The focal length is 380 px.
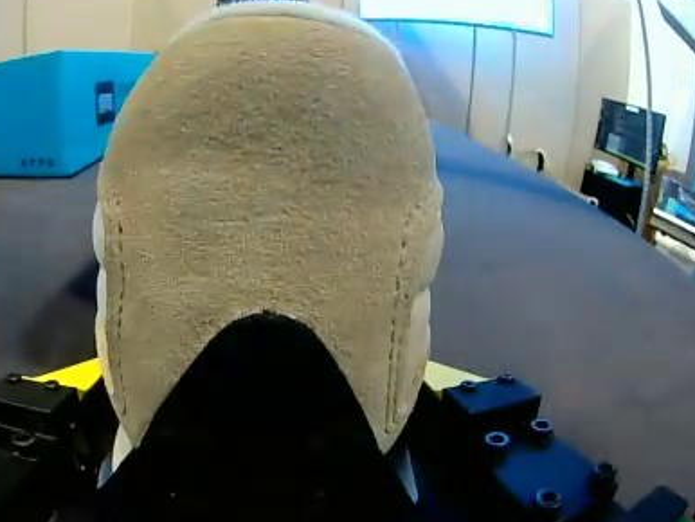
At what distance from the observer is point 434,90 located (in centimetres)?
205.1

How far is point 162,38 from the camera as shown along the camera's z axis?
2.017 metres

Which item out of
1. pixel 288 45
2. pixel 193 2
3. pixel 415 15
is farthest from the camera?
pixel 193 2

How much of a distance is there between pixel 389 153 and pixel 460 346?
0.442 feet

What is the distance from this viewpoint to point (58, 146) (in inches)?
11.77

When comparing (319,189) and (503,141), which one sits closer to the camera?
(319,189)

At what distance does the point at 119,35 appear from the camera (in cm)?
191.7

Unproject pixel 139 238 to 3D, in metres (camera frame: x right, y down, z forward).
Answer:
(-0.037, -0.003, 0.061)

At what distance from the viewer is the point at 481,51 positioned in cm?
190.9

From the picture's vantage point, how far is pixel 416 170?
0.228 feet

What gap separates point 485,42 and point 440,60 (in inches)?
12.37

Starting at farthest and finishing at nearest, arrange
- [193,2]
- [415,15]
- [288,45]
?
[193,2] → [415,15] → [288,45]

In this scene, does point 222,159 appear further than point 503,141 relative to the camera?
No

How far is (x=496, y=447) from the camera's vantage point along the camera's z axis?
0.070m

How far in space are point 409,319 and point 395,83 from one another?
0.046 metres

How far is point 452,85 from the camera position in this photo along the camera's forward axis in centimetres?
202.3

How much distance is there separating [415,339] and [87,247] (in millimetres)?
223

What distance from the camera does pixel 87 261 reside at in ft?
0.631

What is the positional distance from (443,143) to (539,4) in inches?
50.35

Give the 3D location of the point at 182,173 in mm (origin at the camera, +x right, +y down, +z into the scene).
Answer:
(-28, -15, 59)

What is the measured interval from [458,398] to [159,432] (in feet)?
0.215

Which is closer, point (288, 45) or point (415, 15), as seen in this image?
point (288, 45)

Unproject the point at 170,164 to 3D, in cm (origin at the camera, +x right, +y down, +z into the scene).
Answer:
(-3.0, -1.6, 5.8)
